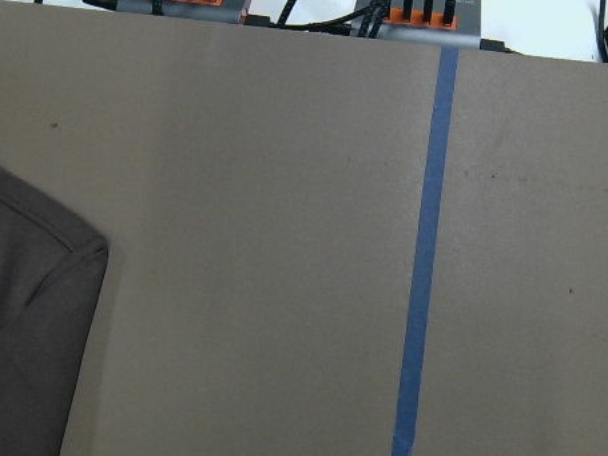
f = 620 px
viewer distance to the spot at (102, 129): 35.8 cm.
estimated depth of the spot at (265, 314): 31.7 cm.
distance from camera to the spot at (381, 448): 29.2 cm.
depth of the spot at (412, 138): 34.6 cm.
